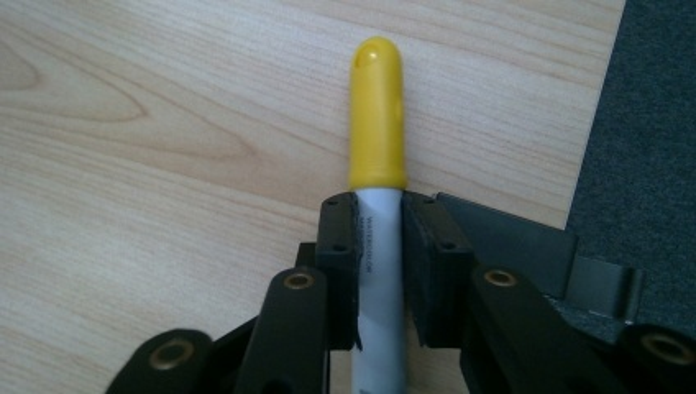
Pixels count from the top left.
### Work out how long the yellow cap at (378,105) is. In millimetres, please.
40 millimetres

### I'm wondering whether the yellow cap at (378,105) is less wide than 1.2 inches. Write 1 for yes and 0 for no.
1

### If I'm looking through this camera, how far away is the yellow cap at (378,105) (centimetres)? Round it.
9 centimetres

